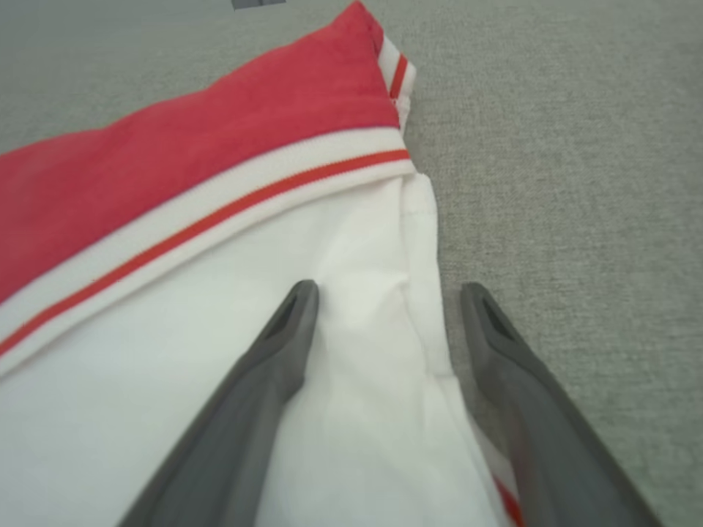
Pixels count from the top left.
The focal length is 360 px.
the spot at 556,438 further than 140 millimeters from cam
nope
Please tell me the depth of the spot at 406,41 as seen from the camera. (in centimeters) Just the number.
16.8
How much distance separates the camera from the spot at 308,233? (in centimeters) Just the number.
11.0
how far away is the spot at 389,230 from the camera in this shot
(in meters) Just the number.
0.106
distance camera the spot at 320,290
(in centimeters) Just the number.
10.3
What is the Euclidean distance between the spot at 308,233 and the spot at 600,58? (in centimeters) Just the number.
14.3
